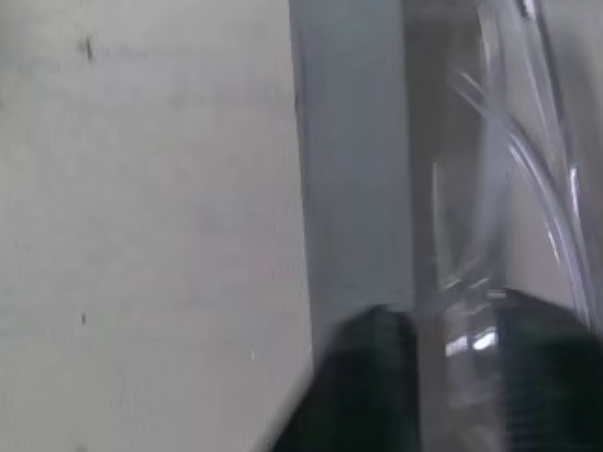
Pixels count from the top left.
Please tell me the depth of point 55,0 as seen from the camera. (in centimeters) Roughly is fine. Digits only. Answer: 16
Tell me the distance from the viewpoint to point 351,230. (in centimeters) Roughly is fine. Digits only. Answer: 10
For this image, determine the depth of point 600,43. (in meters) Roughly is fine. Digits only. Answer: 0.13
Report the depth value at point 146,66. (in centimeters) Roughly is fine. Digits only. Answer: 15
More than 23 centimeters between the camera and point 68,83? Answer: no
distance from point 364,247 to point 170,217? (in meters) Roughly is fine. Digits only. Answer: 0.05
